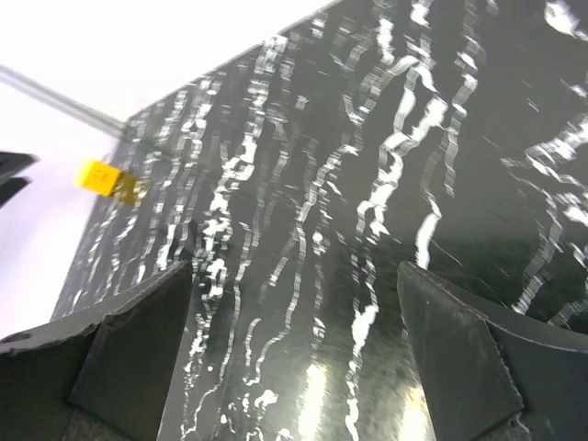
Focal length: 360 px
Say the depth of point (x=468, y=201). About 0.225 meters.
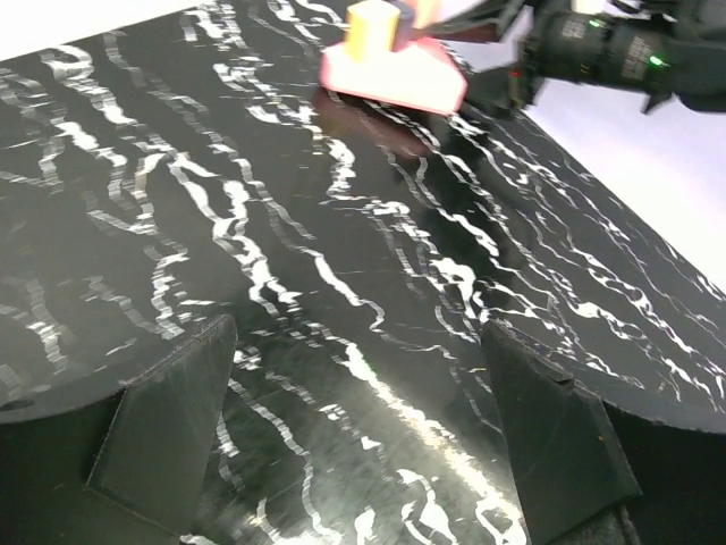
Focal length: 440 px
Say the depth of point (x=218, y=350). About 0.132 meters.
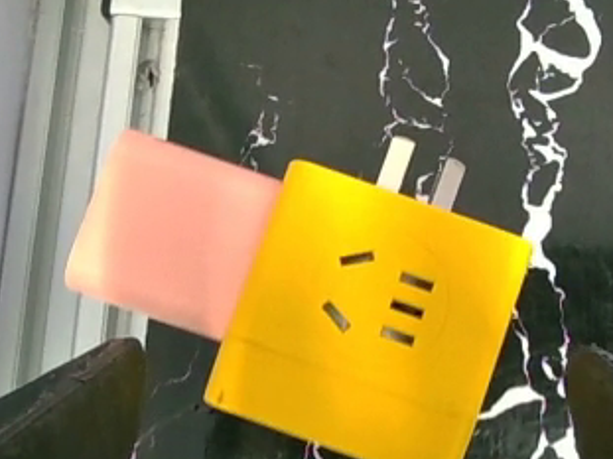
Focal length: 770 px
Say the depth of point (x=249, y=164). About 0.237 meters.
